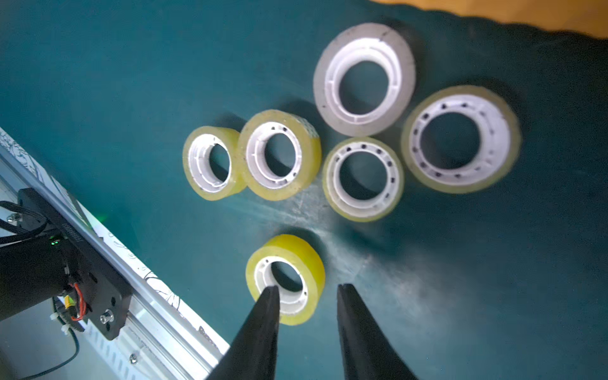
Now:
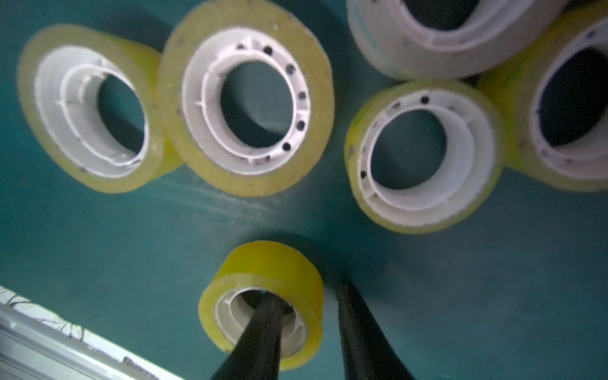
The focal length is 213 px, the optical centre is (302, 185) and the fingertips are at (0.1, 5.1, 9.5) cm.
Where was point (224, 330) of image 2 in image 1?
[259, 288]
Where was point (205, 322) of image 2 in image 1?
[249, 281]
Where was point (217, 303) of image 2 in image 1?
[253, 269]
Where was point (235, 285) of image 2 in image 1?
[268, 255]
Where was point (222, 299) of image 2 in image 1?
[255, 267]
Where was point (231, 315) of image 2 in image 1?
[264, 279]
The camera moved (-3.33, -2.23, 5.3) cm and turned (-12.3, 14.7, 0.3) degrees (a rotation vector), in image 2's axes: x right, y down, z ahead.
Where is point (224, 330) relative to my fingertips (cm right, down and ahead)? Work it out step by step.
In image 1: (259, 288)
Lens distortion: small
With the camera's turn undone = (259, 288) rotated by (12.3, -14.7, -0.3) degrees = (204, 243)
Disparity in y = 243 - 330 = -87 px
Pixels from centre = 243 - 185 = 58 px
Depth = (focal length * move down - pixels from centre * move ahead) / disparity = (213 * (-2.23) - 58 * 5.3) / (-87) = (-474.99 - 307.4) / (-87) = -782.39 / (-87) = 9.0 cm
Right of the camera: about -3.3 cm
Down from the camera: about 5.7 cm
Offset = (right, down, depth) - fingertips = (-3.3, 5.7, 9.0) - (0.1, 5.1, 9.5) = (-3.4, 0.6, -0.5) cm
Between the fingers? maybe
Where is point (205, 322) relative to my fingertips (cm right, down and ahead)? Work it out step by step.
In image 1: (249, 281)
Lens distortion: small
With the camera's turn undone = (249, 281) rotated by (12.3, -14.7, -0.3) degrees = (192, 237)
Disparity in y = 237 - 322 = -85 px
Pixels from centre = 237 - 185 = 52 px
Depth = (focal length * move down - pixels from centre * move ahead) / disparity = (213 * (-2.23) - 52 * 5.3) / (-85) = (-474.99 - 275.6) / (-85) = -750.59 / (-85) = 8.8 cm
Right of the camera: about -4.0 cm
Down from the camera: about 5.3 cm
Offset = (right, down, depth) - fingertips = (-4.0, 5.3, 8.8) - (0.1, 5.1, 9.5) = (-4.1, 0.2, -0.7) cm
Between the fingers? maybe
